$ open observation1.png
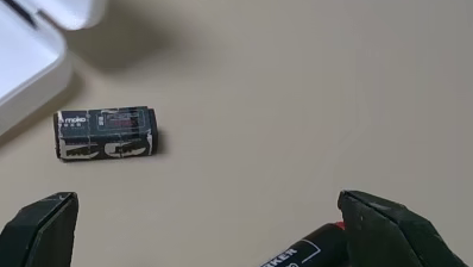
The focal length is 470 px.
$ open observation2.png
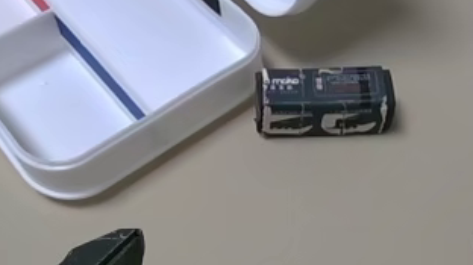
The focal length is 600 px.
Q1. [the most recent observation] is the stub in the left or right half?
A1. Right

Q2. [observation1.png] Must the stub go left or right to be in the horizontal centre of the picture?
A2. Right

